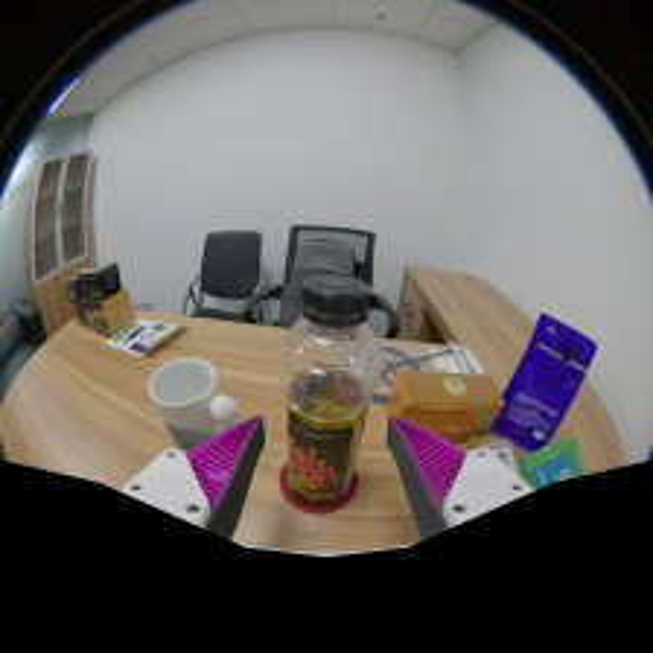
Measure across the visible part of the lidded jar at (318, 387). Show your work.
Physical size ≈ 5.3 cm
Edges: (287, 387), (374, 387)
Size in pixels = 374 - 287 = 87 px
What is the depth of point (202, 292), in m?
1.435
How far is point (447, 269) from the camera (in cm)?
154.6
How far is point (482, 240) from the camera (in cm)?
122.5
